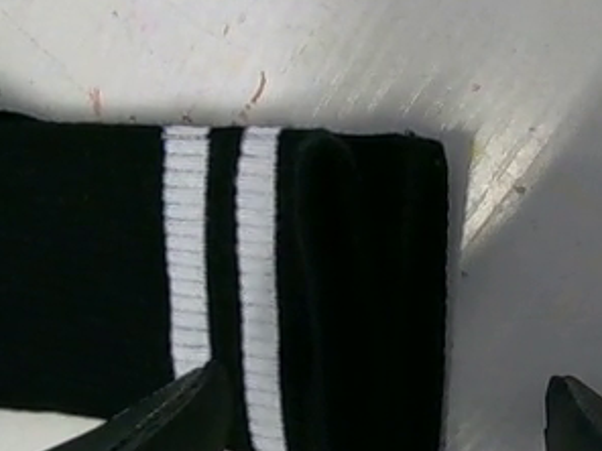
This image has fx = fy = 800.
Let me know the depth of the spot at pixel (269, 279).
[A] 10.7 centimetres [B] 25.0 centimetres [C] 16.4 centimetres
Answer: [C]
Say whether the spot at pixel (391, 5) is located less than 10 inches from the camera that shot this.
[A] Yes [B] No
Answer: [A]
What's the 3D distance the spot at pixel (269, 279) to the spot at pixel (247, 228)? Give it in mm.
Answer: 11 millimetres
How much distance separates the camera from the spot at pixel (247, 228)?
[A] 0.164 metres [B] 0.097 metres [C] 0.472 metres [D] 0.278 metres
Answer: [A]
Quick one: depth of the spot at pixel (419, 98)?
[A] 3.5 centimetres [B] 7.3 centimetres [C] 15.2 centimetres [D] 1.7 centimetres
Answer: [C]
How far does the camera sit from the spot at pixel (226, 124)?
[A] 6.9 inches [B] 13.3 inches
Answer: [A]
